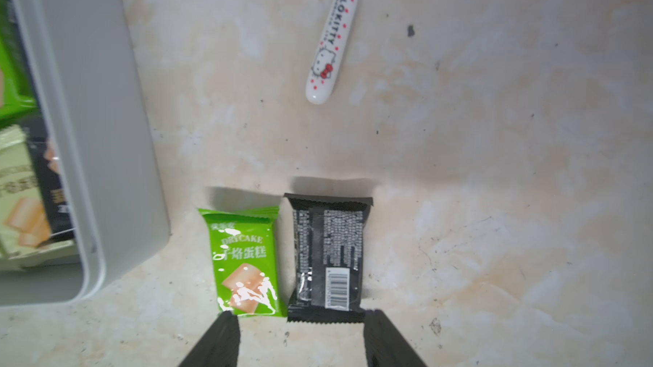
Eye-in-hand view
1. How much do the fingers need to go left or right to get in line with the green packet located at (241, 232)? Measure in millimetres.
left: 40 millimetres
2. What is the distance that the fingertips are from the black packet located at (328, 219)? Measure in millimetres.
58 millimetres
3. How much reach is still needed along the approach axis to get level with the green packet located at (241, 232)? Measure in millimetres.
59 millimetres
